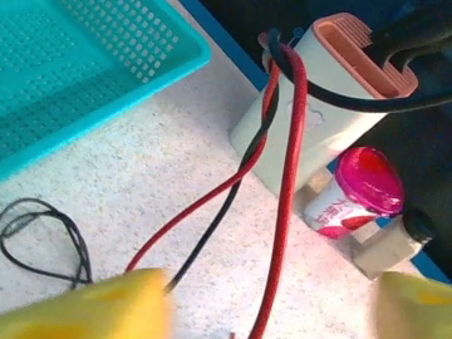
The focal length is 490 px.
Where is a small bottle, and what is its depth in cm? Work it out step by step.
Location: (397, 242)
Edge pixels: (383, 228), (404, 258)
Size in the image = sqrt((404 - 383)^2 + (258 - 228)^2) = 37 px
Real size: about 4.4 cm
Depth = focal length * real size / size in the image = 490 * 4.4 / 37 = 58.3 cm
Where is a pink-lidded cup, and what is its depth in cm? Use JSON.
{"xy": [364, 192], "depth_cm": 57.0}
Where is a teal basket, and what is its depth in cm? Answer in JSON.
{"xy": [13, 35], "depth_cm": 56.1}
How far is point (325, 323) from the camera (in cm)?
54.8
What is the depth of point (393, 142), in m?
0.742
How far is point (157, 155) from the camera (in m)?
0.571
